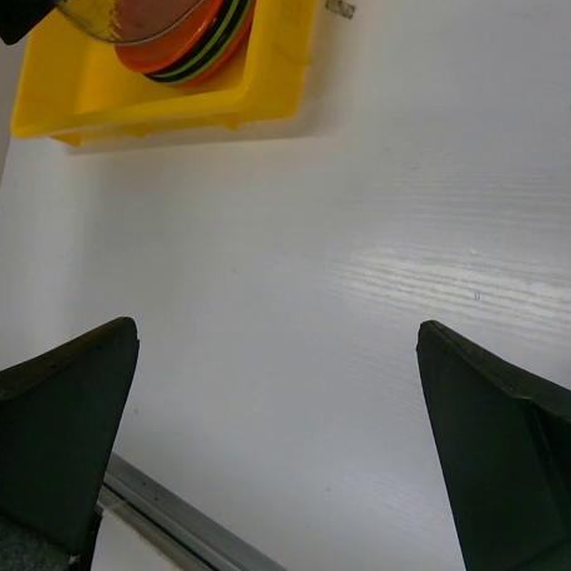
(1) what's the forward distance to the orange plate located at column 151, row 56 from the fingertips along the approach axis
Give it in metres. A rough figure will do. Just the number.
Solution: 0.31
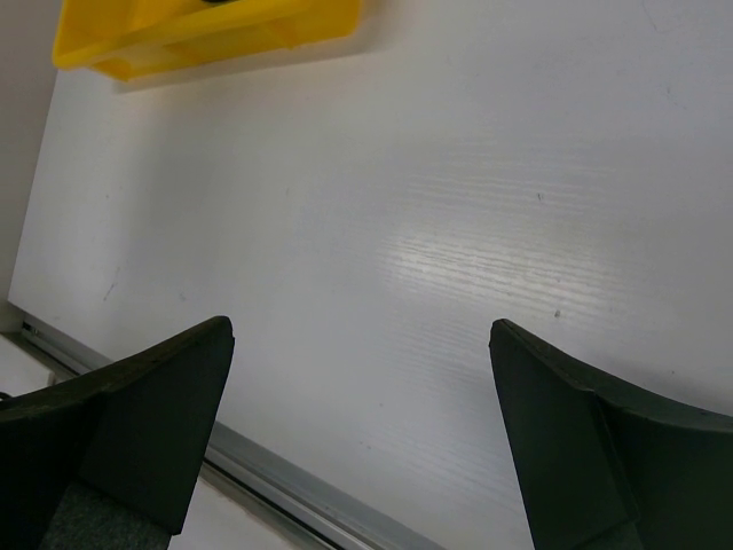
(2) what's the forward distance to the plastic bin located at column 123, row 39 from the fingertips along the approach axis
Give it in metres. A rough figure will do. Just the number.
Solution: 0.32
